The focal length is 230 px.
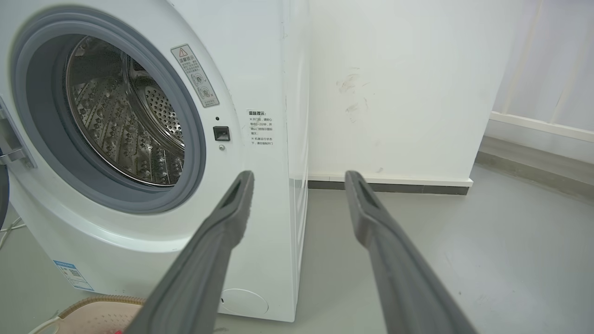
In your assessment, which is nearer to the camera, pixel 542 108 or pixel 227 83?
pixel 227 83

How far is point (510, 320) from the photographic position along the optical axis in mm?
512

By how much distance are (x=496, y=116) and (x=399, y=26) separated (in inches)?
39.07

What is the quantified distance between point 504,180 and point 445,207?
0.434 m

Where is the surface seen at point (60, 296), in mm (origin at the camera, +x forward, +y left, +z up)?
(596, 666, -375)

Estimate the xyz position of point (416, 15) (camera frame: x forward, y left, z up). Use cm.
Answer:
(71.6, -38.9, 48.1)

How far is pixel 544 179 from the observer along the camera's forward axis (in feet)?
3.310

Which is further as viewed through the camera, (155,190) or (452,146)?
(452,146)

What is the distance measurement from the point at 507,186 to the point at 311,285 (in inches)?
40.49

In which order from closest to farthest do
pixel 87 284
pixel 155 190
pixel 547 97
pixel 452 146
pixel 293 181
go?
pixel 293 181 → pixel 155 190 → pixel 87 284 → pixel 452 146 → pixel 547 97

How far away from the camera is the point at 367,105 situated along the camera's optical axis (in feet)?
2.865

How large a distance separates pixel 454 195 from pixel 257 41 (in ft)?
3.470

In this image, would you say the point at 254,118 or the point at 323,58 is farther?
the point at 323,58

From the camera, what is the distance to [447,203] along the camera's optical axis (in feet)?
3.044

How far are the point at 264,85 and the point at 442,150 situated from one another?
88.5 centimetres

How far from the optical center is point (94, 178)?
1.486 feet

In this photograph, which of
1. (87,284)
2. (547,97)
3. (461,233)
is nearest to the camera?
(87,284)

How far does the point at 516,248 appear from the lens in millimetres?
704

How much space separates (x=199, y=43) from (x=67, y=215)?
0.478m

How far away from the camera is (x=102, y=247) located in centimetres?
47.4

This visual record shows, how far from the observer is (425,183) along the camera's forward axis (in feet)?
3.159

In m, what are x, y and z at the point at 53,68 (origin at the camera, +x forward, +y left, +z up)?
(0.380, 0.431, 0.170)

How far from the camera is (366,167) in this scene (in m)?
0.988
